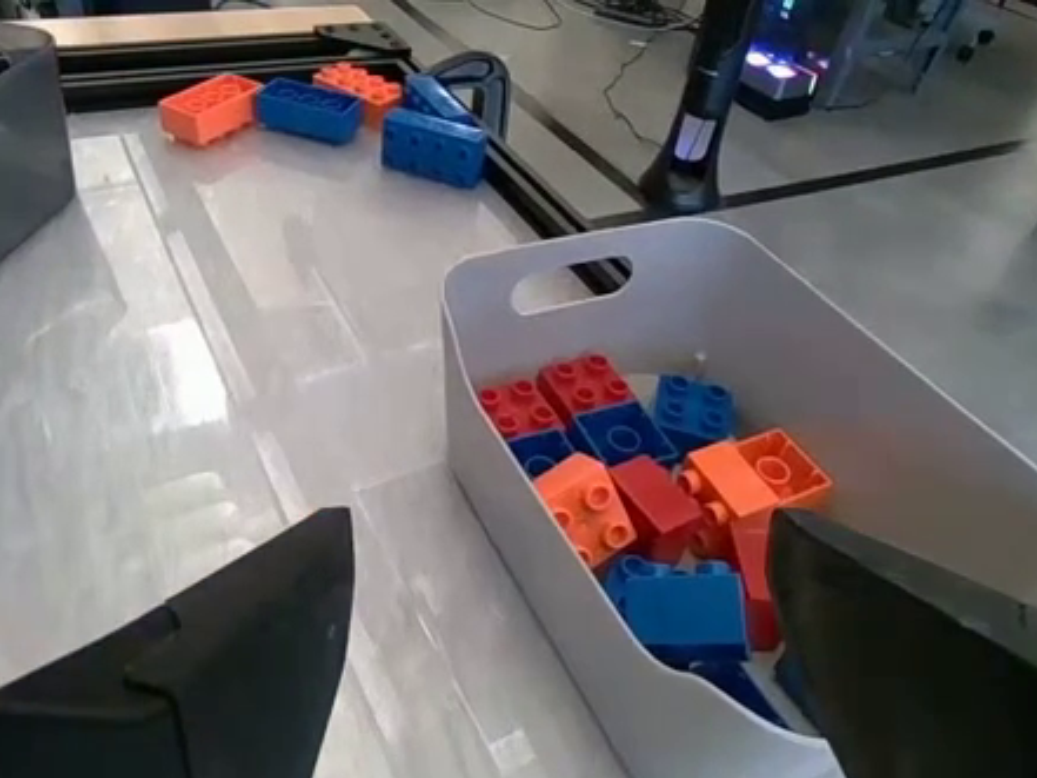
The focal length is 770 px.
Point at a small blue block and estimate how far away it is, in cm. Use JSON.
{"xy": [302, 109], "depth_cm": 49.1}
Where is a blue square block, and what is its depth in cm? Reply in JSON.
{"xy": [694, 403], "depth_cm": 32.1}
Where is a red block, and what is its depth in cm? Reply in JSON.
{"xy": [661, 506], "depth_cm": 26.5}
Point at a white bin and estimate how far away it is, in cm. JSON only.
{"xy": [713, 313], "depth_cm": 33.0}
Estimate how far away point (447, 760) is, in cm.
23.1
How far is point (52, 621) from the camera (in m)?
0.250
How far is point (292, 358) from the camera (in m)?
0.353
